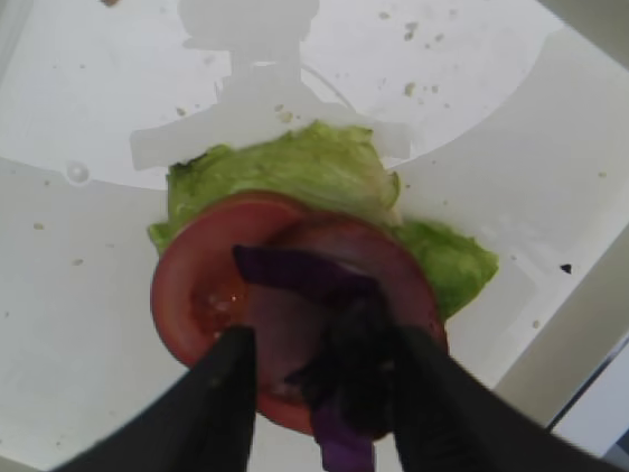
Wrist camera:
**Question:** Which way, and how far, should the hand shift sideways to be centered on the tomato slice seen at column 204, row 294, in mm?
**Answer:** Around 35 mm left.

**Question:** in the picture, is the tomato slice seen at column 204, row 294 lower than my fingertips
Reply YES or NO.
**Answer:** NO.

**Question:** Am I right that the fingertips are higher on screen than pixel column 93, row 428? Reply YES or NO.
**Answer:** YES.

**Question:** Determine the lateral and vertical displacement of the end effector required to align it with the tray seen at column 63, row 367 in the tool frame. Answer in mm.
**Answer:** Shift 92 mm left and 44 mm down.

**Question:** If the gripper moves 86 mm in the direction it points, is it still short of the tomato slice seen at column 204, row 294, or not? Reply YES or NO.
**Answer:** NO

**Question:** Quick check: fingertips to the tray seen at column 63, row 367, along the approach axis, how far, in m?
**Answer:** It's 0.065 m.

